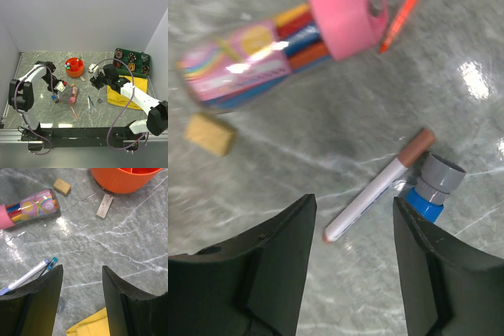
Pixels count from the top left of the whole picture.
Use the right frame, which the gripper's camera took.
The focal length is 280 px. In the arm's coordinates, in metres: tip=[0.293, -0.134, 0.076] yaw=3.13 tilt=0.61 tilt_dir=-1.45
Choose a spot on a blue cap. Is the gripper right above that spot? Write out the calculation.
Blue cap: at (432, 186)
Going straight down, the gripper lands at: (367, 167)
Error right in the image ≈ 0.048 m
Error up in the image ≈ -0.004 m
Image right, in the arm's axes = (cos(yaw), sin(yaw)) = (cos(3.13), sin(3.13)) = (-1.000, 0.012)
Image up, in the arm's axes = (-sin(yaw), cos(yaw)) = (-0.012, -1.000)
Move = error right × image right + error up × image up = 0.048 × (-1.000, 0.012) + (-0.004) × (-0.012, -1.000) = (-0.048, 0.005) m
Target = tip + move = (0.293, -0.134) + (-0.048, 0.005) = (0.245, -0.129) m
Length of the move = √((-0.048)² + 0.005²) = 0.048 m
Lined up (within 0.02 m)? 0.048 ≥ 0.02, so no
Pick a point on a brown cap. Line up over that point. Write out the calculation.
Brown cap: at (417, 147)
Going straight down, the gripper lands at: (367, 167)
Error right in the image ≈ 0.038 m
Error up in the image ≈ 0.019 m
Image right, in the arm's axes = (cos(yaw), sin(yaw)) = (cos(3.13), sin(3.13)) = (-1.000, 0.012)
Image up, in the arm's axes = (-sin(yaw), cos(yaw)) = (-0.012, -1.000)
Move = error right × image right + error up × image up = 0.038 × (-1.000, 0.012) + 0.019 × (-0.012, -1.000) = (-0.038, -0.019) m
Target = tip + move = (0.293, -0.134) + (-0.038, -0.019) = (0.255, -0.153) m
Length of the move = √((-0.038)² + (-0.019)²) = 0.042 m
Lined up before the move (within 0.02 m)? 0.042 ≥ 0.02, so no
